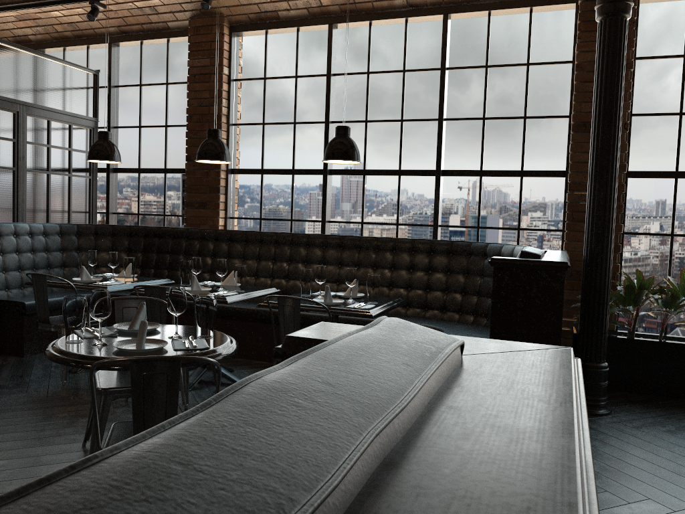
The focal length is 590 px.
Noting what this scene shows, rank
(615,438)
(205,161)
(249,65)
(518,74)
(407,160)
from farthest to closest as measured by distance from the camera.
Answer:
(249,65) → (407,160) → (518,74) → (205,161) → (615,438)

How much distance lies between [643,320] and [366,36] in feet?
12.9

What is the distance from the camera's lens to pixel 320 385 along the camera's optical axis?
537 mm

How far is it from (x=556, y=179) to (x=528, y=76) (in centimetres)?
102

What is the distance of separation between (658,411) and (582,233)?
5.49 ft

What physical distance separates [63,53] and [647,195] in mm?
7071

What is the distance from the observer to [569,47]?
5562 mm

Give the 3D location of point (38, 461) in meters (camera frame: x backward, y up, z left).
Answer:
(-3.18, -1.10, 1.63)

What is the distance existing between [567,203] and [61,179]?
5548mm

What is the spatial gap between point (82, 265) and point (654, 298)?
4.98 m

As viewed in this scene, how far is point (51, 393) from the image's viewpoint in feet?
14.4

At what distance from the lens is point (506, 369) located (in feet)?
2.70

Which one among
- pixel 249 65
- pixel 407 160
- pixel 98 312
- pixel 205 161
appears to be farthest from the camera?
pixel 249 65

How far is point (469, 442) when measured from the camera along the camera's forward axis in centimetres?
54

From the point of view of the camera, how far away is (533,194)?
18.8 ft

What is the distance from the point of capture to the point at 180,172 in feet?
23.3

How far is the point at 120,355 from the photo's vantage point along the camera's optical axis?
2.47 meters

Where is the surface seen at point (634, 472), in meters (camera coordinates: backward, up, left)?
(-3.34, -1.21, -1.65)

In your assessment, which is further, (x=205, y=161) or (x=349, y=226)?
(x=349, y=226)

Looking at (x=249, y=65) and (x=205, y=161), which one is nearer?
(x=205, y=161)

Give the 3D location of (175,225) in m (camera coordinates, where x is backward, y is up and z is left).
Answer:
(-7.19, 0.39, 2.02)

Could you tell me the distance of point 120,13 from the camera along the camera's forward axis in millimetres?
6906
